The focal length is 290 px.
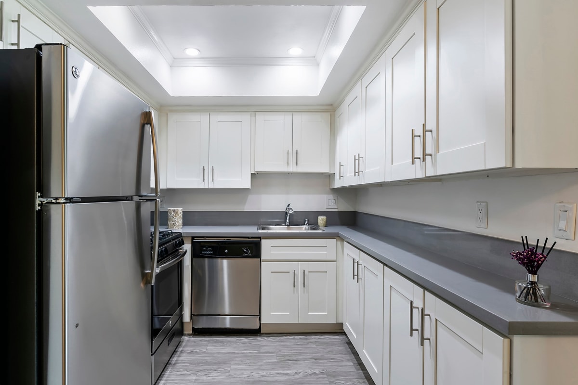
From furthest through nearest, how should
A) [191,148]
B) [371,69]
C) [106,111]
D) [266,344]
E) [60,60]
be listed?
[191,148]
[266,344]
[371,69]
[106,111]
[60,60]

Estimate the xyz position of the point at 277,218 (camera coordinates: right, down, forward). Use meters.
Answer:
(-0.12, 0.28, 3.09)

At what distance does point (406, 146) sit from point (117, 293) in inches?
56.5

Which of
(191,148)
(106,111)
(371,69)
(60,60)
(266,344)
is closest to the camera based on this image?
(60,60)

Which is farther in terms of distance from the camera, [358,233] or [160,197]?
[160,197]

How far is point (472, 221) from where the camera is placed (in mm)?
1365

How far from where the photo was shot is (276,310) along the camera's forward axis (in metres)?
2.49

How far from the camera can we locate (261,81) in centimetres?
259

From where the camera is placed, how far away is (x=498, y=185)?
1.21m

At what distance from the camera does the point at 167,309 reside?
2.06m

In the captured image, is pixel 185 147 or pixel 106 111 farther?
pixel 185 147

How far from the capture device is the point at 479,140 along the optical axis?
93 centimetres

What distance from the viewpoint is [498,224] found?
1.21 metres

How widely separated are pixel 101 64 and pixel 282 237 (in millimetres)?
1772

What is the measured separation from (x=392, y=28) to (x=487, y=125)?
0.95m

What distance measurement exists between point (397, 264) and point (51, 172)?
1378 mm

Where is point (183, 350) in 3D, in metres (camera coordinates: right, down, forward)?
(-0.82, 1.23, 2.24)

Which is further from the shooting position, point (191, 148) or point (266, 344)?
point (191, 148)

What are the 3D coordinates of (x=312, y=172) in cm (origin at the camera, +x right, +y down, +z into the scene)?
(23, -20, 289)

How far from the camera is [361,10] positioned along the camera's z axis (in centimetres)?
147

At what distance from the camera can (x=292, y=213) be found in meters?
3.04

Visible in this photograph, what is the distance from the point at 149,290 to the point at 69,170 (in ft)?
2.70

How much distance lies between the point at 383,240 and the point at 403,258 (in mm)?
561
